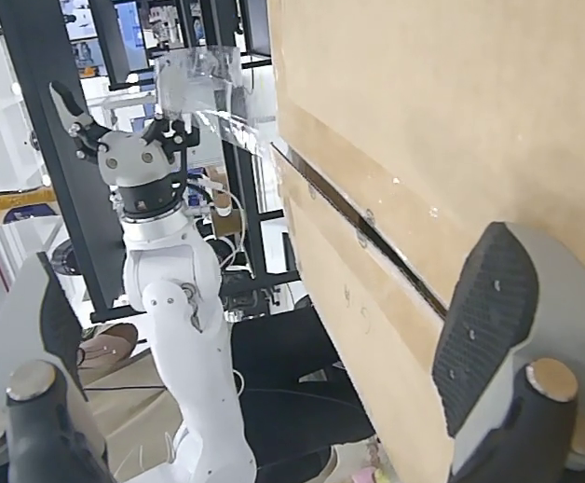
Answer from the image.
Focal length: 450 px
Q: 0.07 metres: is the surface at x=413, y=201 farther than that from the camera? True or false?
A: True
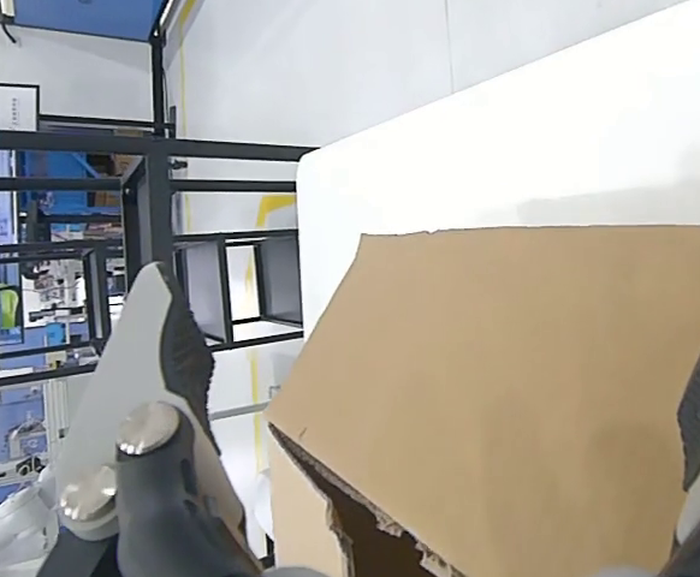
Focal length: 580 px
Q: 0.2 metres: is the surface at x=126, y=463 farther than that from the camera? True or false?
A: False
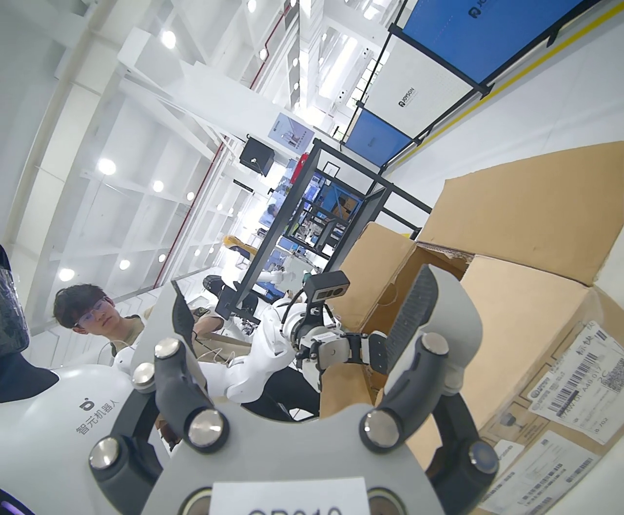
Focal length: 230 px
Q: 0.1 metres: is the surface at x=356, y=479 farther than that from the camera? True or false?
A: False
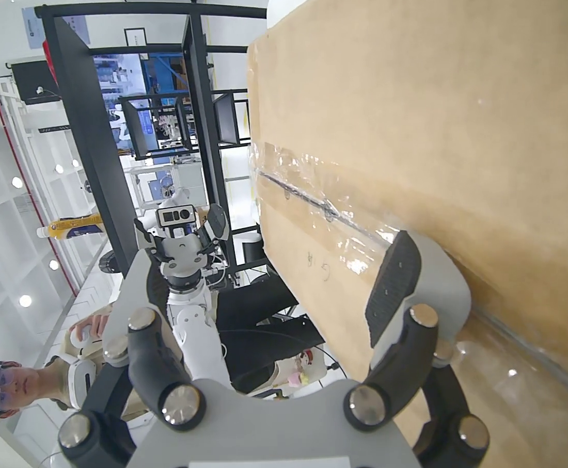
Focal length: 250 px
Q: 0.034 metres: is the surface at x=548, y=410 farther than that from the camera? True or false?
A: True
